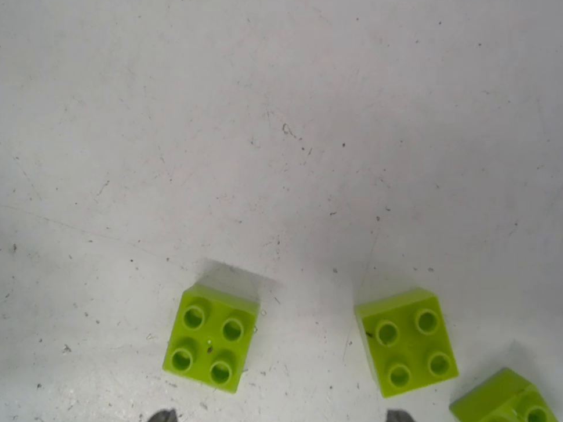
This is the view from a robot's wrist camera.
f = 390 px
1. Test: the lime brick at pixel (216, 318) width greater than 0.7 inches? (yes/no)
yes
